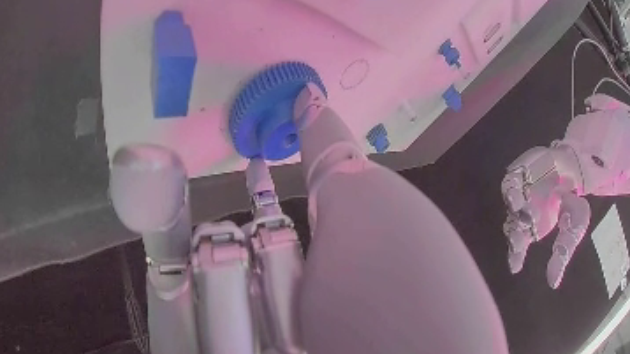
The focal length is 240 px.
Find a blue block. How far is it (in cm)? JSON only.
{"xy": [173, 60], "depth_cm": 5.7}
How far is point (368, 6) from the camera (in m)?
0.102
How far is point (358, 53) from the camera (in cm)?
14.1
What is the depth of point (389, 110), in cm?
24.0
